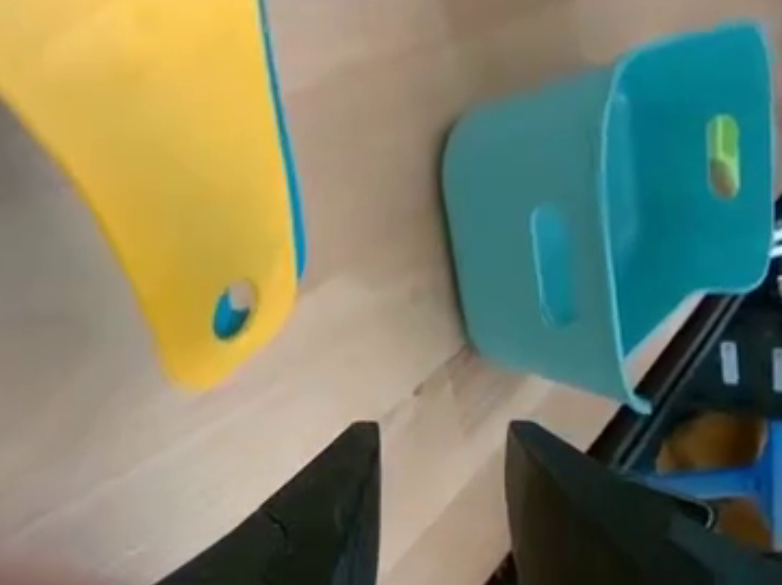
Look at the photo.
Estimate how far the light blue cup @ 525,206 sits to the left or right of the gripper tips. Report lengths in inches. Answer: right: 1.3 inches
How far should the end effector advance along its axis to be level with the light blue cup @ 525,206? Report lengths in inches. Answer: 4.0 inches
